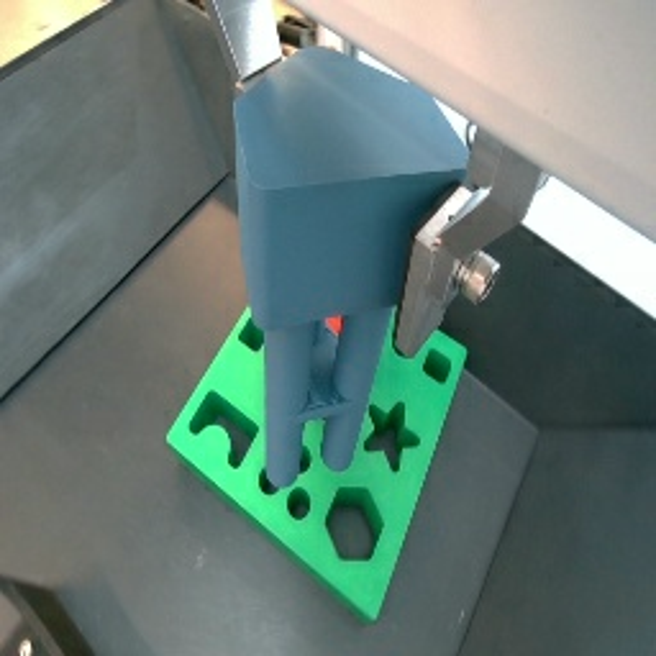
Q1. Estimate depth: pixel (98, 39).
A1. Approximately 0.497 m.

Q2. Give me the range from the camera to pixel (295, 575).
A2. Approximately 0.388 m.

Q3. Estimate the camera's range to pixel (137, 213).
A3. Approximately 0.523 m.

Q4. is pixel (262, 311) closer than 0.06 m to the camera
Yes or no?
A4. No.

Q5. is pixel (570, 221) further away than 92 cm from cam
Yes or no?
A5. No.

